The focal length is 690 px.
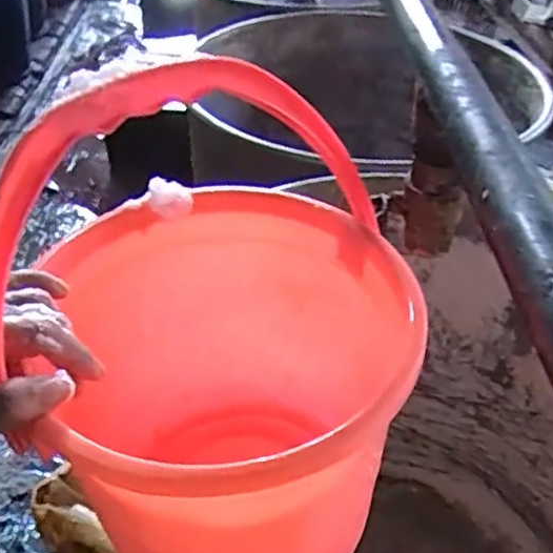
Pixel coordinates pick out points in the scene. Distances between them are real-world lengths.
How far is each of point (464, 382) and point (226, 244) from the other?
0.951 meters

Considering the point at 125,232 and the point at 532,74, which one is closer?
the point at 125,232

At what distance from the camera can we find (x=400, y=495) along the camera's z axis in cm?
162.2

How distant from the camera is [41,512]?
1.468 meters

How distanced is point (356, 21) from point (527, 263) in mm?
1788

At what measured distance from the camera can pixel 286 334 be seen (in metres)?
0.660

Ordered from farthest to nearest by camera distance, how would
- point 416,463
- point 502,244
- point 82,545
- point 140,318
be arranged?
point 416,463, point 82,545, point 140,318, point 502,244

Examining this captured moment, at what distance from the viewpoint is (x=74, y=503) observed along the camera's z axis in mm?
1450

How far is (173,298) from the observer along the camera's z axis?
645mm

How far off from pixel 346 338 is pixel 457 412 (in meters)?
0.926

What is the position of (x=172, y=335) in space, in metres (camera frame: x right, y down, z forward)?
(-0.099, 0.057, 0.668)

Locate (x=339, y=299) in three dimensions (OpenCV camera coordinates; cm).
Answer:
(5.6, 2.0, 61.6)

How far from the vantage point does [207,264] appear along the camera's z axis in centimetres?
62.4

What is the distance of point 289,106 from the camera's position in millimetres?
493

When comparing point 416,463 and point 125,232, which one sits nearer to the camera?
point 125,232

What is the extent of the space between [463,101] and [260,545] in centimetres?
36.1

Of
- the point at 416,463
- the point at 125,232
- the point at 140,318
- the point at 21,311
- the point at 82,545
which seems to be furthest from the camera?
the point at 416,463

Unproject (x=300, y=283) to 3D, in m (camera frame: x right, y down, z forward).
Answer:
(0.021, 0.006, 0.620)

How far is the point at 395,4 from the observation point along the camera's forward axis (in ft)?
2.777

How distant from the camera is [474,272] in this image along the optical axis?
1.257m

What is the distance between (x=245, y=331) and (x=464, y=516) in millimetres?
1144

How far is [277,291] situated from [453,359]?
2.849 feet

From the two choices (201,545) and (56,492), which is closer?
(201,545)
